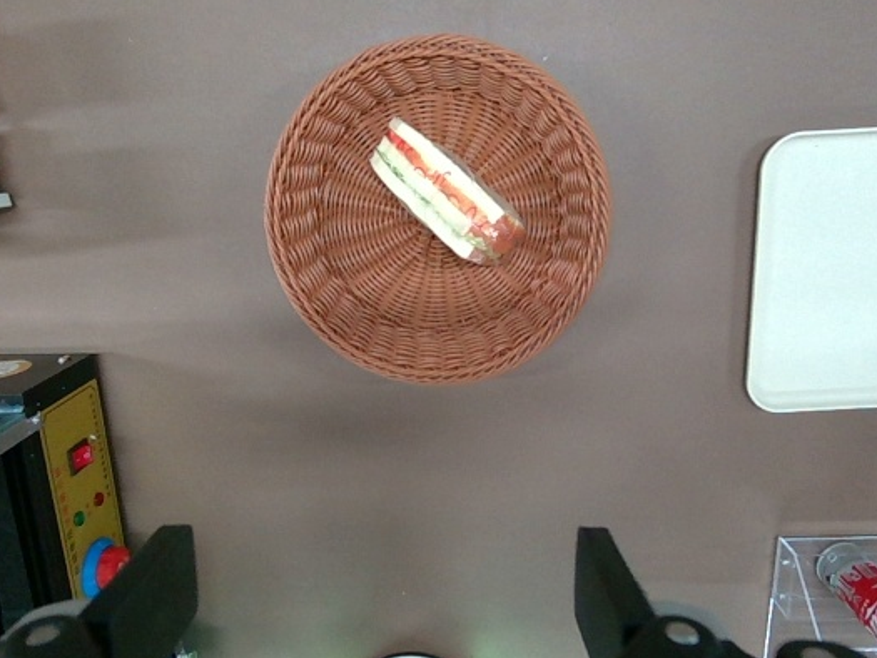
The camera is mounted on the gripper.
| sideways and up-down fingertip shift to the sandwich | Right by 2.2 cm; up by 10.2 cm |
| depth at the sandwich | 49.4 cm |
